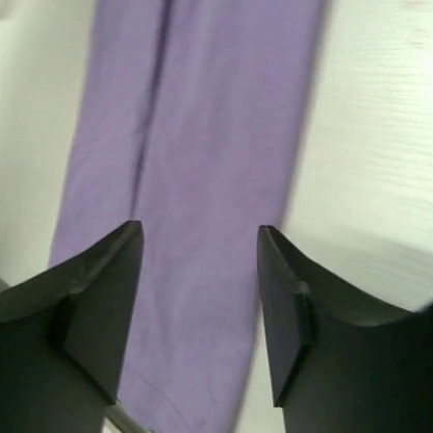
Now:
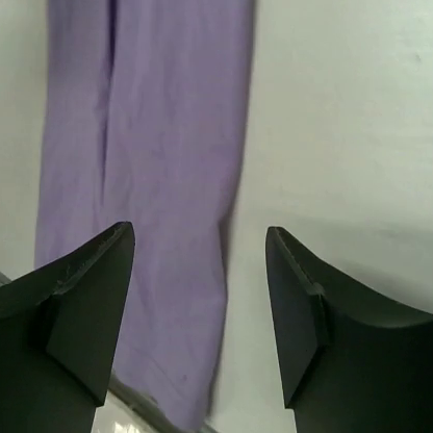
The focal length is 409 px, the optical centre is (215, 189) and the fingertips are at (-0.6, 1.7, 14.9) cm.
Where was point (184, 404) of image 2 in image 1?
out of view
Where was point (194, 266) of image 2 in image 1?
[223, 307]
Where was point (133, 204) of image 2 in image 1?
[164, 234]
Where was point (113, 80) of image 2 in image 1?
[157, 107]
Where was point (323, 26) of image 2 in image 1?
[388, 86]
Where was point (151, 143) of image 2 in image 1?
[191, 174]
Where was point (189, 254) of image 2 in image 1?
[220, 294]
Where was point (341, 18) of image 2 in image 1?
[409, 81]
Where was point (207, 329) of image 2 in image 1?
[231, 374]
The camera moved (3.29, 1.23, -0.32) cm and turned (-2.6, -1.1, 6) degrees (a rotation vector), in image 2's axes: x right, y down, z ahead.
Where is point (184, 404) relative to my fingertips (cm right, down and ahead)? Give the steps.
Same point in image 1: out of view, so can't triangulate
Depth ~ 27.1 cm
Right of the camera ~ -2.1 cm
Down from the camera ~ 14.4 cm
Offset = (right, down, depth) - fingertips = (-2.1, 14.4, 27.1) - (-0.6, 1.7, 14.9) = (-1.5, 12.7, 12.2) cm
If I closed now, would that point be between the fingertips? no
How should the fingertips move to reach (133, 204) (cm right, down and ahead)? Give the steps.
Same point in image 1: (164, 234)
Lens distortion: small
Without the rotation = (164, 234) rotated by (2.6, 1.1, -6) degrees = (176, 220)
Shift in x = 176 - 133 = 43 px
Pixels from centre = 176 - 215 = -39 px
Depth = (focal length * move right - pixels from centre * move ahead) / shift = (409 * 3.29 - (-39) * (-0.32)) / 43 = (1345.61 - 12.48) / 43 = 1333.13 / 43 = 31.0 cm
Right of the camera = (x - centre x) * depth / focal length = (133 - 215) * 31.0 / 409 = -6.2 cm
Down from the camera = (y - centre y) * depth / focal length = (204 - 189) * 31.0 / 409 = 1.1 cm
Offset = (right, down, depth) - fingertips = (-6.2, 1.1, 31.0) - (-0.6, 1.7, 14.9) = (-5.6, -0.6, 16.1) cm
If I closed now, would that point be between the fingertips? no
